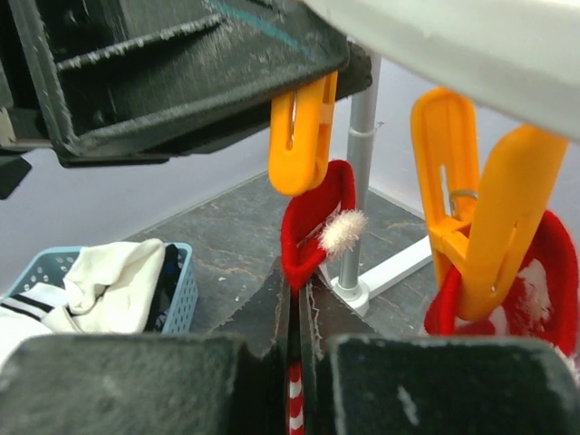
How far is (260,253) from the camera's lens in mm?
612

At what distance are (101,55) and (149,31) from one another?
0.051ft

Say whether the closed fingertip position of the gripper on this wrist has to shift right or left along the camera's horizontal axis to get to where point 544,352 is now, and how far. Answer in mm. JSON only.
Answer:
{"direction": "right", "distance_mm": 19}

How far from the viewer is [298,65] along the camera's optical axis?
0.333ft

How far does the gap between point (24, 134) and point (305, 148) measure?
0.079m

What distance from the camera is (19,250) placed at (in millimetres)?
639

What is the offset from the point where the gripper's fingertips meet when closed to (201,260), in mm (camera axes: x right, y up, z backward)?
(-138, -49, -458)

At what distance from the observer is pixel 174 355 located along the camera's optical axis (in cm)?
3.3

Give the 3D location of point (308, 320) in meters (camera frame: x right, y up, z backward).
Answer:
(0.004, -0.022, -0.085)

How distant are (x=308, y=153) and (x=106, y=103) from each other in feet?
0.210

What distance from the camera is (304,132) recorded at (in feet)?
0.365

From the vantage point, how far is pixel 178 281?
461mm

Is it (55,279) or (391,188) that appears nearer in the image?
(55,279)

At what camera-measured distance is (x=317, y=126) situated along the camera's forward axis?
11.2cm

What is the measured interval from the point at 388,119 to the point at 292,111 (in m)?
0.578

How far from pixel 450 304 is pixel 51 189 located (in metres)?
0.676

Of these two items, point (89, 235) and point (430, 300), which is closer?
point (430, 300)

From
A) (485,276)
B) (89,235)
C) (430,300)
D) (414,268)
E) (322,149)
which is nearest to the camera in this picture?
(485,276)

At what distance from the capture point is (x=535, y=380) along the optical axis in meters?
0.030

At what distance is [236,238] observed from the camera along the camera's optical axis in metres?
0.642

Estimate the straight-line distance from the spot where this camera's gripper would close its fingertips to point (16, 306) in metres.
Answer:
0.394

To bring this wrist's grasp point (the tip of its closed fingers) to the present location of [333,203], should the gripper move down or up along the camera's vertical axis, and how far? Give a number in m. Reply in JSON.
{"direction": "up", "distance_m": 0.022}

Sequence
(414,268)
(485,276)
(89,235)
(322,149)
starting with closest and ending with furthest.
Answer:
(485,276)
(322,149)
(414,268)
(89,235)

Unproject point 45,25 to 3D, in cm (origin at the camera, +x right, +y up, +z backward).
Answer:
(-6.7, 5.3, -10.9)

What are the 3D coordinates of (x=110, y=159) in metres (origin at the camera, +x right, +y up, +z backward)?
(-0.060, 0.019, -0.132)

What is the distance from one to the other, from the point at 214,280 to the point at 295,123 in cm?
49.0

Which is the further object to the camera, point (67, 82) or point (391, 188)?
point (391, 188)
